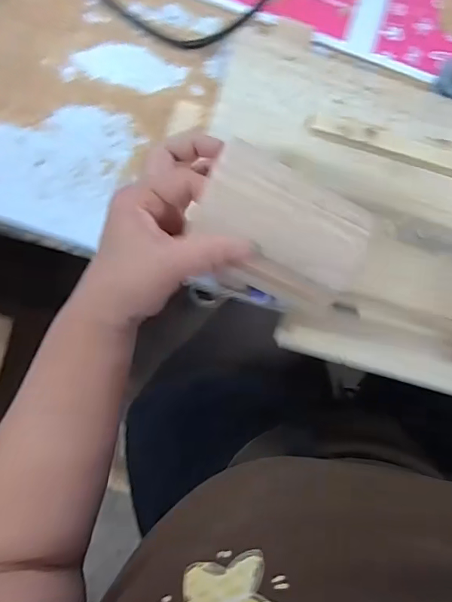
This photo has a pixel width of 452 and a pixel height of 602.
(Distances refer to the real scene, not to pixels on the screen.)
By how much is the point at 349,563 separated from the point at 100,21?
19.18 inches

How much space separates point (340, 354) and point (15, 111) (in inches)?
14.09

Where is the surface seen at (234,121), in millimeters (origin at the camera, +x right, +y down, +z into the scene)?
(16, -151, 401)

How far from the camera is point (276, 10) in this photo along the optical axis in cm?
44.4

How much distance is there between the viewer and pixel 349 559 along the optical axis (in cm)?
18.3

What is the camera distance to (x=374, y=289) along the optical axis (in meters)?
0.331

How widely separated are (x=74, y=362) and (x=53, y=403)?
28mm

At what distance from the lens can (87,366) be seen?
0.290 meters

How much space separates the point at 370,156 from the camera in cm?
38.0

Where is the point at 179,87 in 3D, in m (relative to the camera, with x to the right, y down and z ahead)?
(-0.033, -0.195, 0.447)

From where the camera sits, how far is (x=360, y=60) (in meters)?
0.429

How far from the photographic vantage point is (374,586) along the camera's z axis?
169 millimetres

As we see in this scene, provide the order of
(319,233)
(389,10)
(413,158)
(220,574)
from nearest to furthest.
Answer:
(220,574)
(319,233)
(413,158)
(389,10)

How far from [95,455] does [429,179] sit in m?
0.336

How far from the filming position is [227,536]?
202mm

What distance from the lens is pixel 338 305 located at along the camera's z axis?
1.094 ft

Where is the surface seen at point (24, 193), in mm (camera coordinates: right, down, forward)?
(-159, -88, 437)

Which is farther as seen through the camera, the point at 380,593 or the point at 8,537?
the point at 8,537

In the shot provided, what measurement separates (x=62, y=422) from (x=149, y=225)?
129 mm

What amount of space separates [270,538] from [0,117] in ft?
1.373

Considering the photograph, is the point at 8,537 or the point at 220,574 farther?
the point at 8,537

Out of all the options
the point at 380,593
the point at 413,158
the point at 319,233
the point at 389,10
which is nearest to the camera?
the point at 380,593

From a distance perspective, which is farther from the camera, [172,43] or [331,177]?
[172,43]
